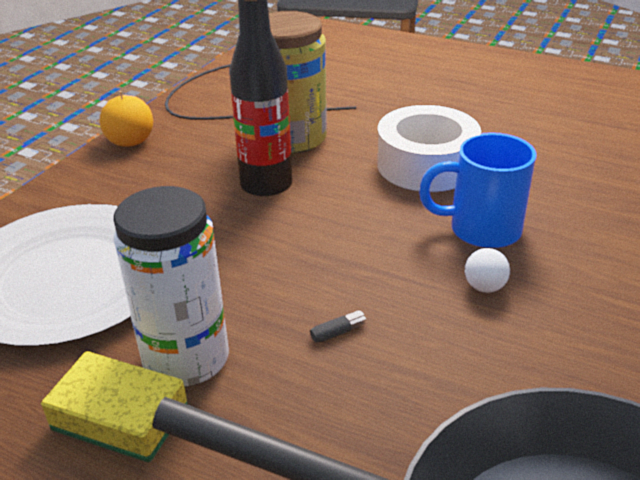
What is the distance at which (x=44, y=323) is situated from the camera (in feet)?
2.135

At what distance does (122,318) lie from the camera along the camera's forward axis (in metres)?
0.643

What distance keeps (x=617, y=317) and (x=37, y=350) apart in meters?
0.508

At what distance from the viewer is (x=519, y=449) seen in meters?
0.533

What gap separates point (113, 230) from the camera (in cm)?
76.0

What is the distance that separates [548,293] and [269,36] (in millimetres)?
367

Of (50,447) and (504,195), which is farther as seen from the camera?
(504,195)

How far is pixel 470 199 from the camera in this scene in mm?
718

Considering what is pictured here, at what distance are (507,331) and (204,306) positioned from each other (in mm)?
266

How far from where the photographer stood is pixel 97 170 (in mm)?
875

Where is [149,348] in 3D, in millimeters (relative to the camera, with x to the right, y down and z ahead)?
(-132, 84, 573)

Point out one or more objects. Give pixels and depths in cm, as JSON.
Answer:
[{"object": "ball", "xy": [487, 270], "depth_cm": 66.0}, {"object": "sponge", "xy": [111, 405], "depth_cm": 54.4}]

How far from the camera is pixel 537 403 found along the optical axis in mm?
530

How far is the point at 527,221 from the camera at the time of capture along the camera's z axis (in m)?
0.774

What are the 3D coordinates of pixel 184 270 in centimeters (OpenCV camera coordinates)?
(-9.7, 2.2, 52.7)

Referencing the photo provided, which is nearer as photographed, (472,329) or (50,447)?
(50,447)

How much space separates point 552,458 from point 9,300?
1.607ft
